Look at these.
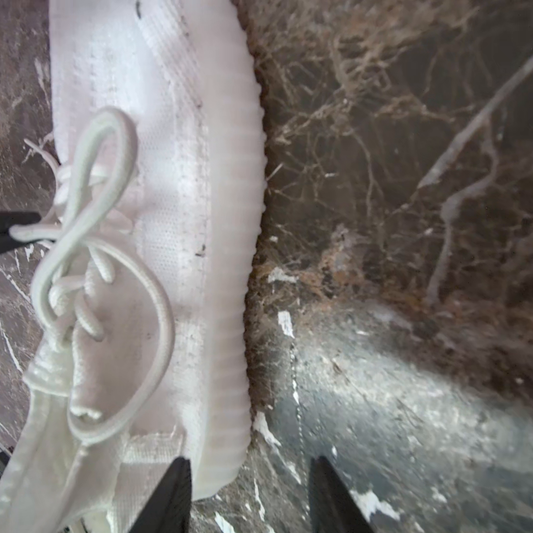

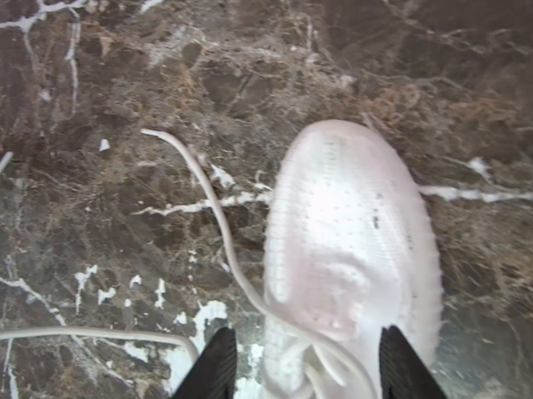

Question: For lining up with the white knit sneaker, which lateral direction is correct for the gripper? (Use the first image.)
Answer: left

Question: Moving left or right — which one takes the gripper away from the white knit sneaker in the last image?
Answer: left

